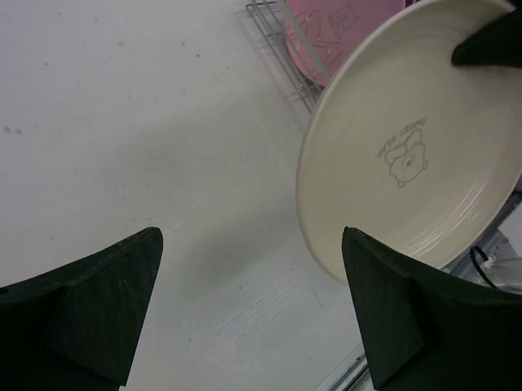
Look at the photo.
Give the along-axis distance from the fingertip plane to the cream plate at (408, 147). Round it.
Approx. 9 cm
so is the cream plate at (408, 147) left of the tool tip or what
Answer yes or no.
No
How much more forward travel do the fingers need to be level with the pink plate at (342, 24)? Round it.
Approx. 42 cm
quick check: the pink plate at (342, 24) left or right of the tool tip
Right
